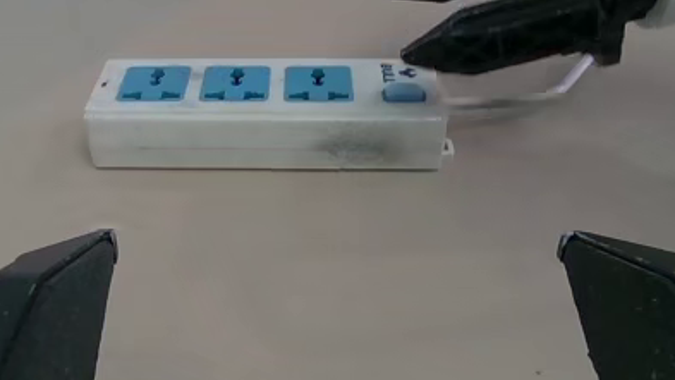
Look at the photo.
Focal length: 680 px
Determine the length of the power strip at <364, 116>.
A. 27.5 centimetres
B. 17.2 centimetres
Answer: B.
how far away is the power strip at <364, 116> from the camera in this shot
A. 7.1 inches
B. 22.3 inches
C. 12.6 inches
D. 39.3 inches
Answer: C.
